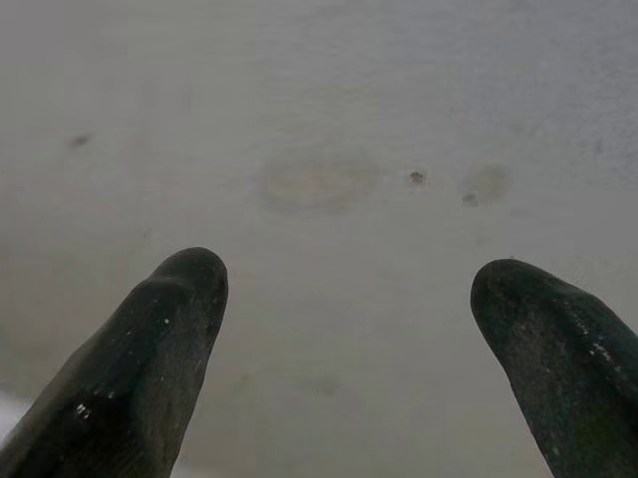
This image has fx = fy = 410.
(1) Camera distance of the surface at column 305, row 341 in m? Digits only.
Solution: 0.344
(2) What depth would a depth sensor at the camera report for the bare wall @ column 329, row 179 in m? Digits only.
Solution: 0.286
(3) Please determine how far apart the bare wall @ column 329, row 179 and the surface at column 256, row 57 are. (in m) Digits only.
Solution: 0.094
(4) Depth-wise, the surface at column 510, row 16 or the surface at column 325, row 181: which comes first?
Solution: surface at column 510, row 16
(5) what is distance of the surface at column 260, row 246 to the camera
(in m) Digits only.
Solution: 0.317
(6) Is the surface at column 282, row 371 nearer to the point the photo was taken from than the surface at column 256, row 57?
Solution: Nope.
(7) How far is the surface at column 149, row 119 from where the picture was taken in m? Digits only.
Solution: 0.294
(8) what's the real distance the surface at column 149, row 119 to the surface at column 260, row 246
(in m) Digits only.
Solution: 0.124
